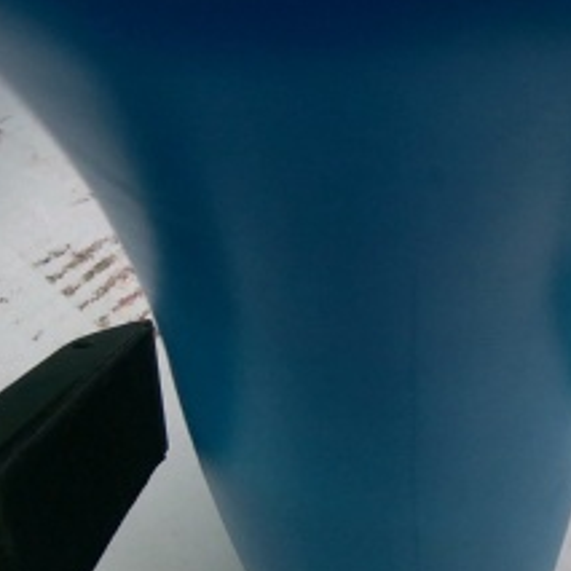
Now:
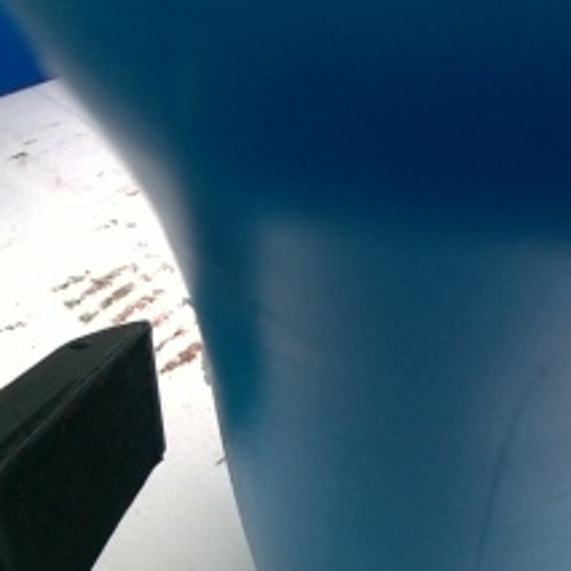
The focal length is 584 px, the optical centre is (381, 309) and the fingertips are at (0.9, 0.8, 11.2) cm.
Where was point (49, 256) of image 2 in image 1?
[29, 231]
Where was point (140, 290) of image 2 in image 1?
[121, 261]
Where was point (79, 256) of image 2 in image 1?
[58, 230]
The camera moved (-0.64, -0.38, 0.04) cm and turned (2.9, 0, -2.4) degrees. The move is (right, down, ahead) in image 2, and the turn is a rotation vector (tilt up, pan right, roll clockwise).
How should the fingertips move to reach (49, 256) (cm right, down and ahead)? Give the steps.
Same point in image 1: (29, 231)
Lens distortion: small
With the camera's turn undone = (29, 231) rotated by (-2.9, 0, 2.4) degrees = (34, 246)
Parallax in x = 34 - 49 = -15 px
Pixels from centre = 34 - 381 = -347 px
Depth = (focal length * move right - pixels from centre * move ahead) / parallax = (584 * (-0.64) - (-347) * 0.04) / (-15) = (-373.76 - (-13.88)) / (-15) = -359.88 / (-15) = 24.0 cm
Right of the camera = (x - centre x) * depth / focal length = (49 - 381) * 24.0 / 584 = -13.6 cm
Down from the camera = (y - centre y) * depth / focal length = (256 - 309) * 24.0 / 584 = -2.2 cm
From the fingertips = (right, down, depth) - fingertips = (-13.6, -2.2, 24.0) - (0.9, 0.8, 11.2) = (-14.5, -3.0, 12.8) cm
Between the fingers? no
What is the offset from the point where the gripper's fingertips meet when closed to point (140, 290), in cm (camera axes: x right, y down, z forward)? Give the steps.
Same point in image 1: (121, 261)
Lens distortion: small
With the camera's turn undone = (121, 261) rotated by (-2.9, 0, 2.4) degrees = (123, 280)
Parallax in x = 123 - 140 = -17 px
Pixels from centre = 123 - 381 = -258 px
Depth = (focal length * move right - pixels from centre * move ahead) / parallax = (584 * (-0.64) - (-258) * 0.04) / (-17) = (-373.76 - (-10.32)) / (-17) = -363.44 / (-17) = 21.4 cm
Right of the camera = (x - centre x) * depth / focal length = (140 - 381) * 21.4 / 584 = -8.8 cm
Down from the camera = (y - centre y) * depth / focal length = (290 - 309) * 21.4 / 584 = -0.7 cm
From the fingertips = (right, down, depth) - fingertips = (-8.8, -0.7, 21.4) - (0.9, 0.8, 11.2) = (-9.7, -1.5, 10.2) cm
Between the fingers? no
